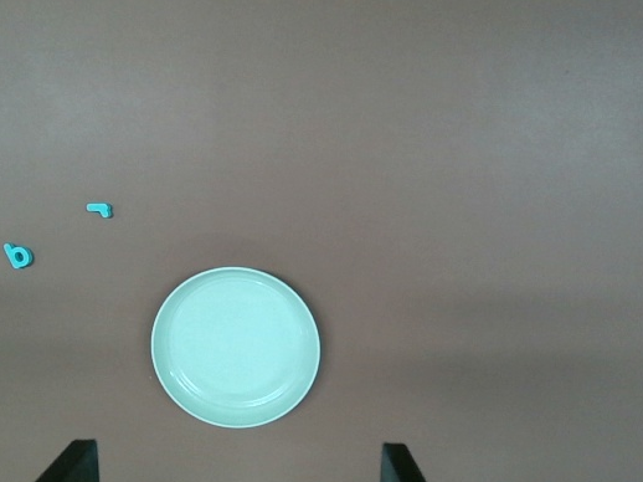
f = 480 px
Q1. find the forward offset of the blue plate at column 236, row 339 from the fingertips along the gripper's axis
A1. 0.412 m.

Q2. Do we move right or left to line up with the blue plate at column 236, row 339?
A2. Left.

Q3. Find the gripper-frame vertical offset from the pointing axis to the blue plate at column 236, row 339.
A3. 0.061 m down.

